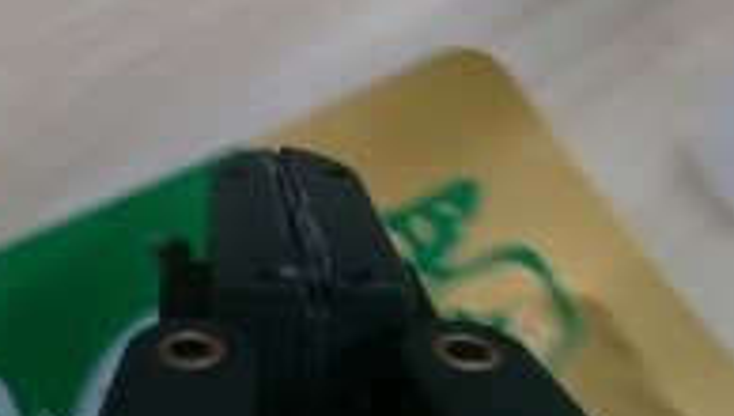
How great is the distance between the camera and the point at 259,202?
90 mm

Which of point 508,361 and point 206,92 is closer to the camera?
point 508,361

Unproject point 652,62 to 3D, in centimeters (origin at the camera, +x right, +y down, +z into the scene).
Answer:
(6.2, -3.3, 19.8)

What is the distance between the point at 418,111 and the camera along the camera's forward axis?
17.3 cm

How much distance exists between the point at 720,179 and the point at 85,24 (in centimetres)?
13.8

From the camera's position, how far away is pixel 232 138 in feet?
0.54

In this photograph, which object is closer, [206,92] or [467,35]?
[206,92]

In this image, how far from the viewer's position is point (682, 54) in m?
0.20

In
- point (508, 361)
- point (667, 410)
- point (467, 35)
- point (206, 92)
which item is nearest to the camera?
point (508, 361)

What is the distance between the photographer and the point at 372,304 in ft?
0.26

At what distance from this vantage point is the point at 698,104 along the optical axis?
0.20 m

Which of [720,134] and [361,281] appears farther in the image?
[720,134]

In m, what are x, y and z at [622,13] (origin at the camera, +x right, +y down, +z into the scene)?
(0.058, -0.046, 0.203)

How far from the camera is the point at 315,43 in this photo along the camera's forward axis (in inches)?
7.13

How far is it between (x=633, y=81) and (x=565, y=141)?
0.085 feet

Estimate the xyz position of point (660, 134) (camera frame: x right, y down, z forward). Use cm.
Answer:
(6.0, -1.6, 18.8)

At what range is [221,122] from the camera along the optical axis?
16.7 centimetres

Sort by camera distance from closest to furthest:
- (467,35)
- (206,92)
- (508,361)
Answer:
(508,361)
(206,92)
(467,35)

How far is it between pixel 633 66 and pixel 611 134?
0.02 metres

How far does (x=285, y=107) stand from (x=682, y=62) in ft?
0.30

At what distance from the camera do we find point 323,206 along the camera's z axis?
0.09 m

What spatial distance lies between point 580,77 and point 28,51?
0.12 meters

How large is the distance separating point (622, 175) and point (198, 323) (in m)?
0.13
